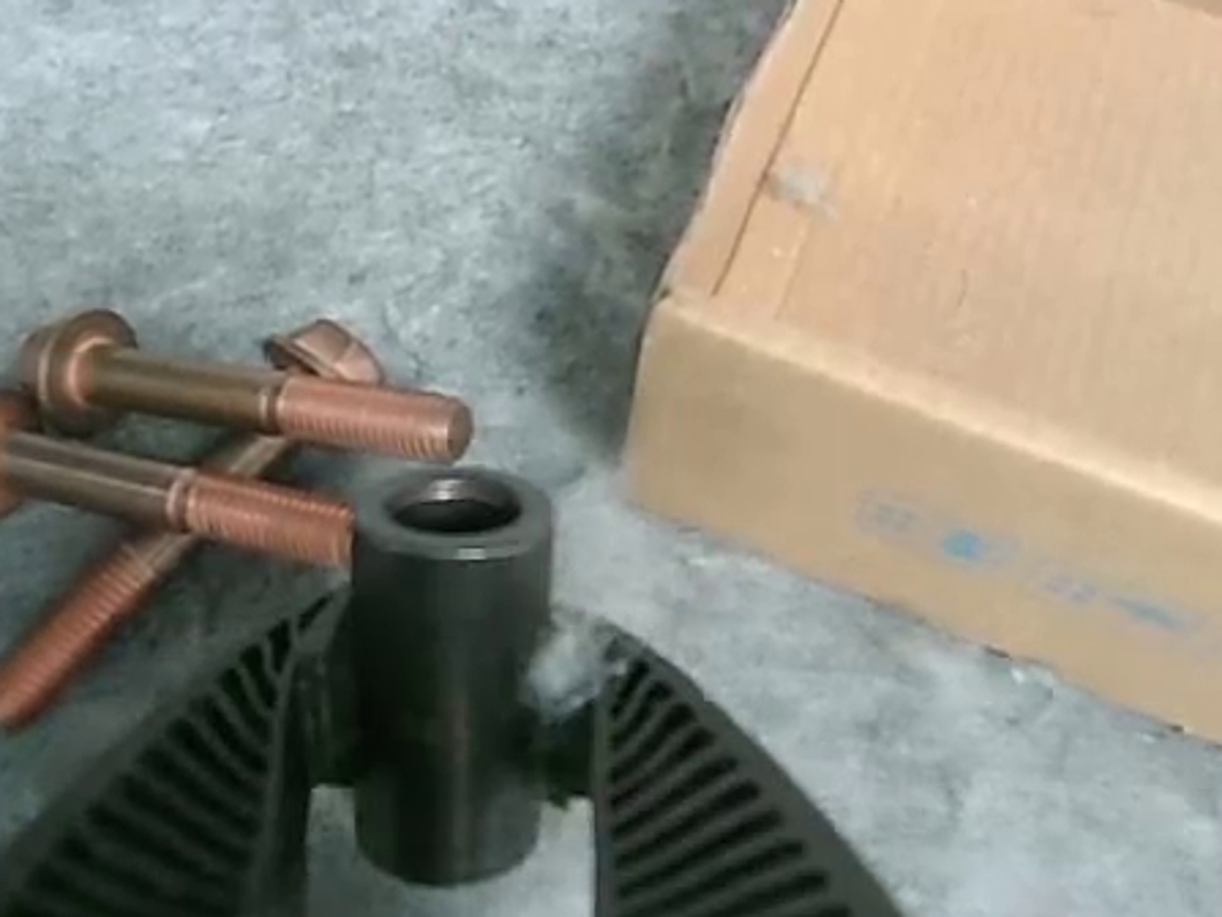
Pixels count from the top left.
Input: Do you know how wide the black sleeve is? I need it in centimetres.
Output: approx. 1.9 cm
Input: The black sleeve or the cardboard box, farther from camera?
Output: the cardboard box
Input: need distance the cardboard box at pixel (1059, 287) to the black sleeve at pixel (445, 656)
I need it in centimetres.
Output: approx. 14.5 cm
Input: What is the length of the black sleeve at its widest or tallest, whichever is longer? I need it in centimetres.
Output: approx. 4.0 cm
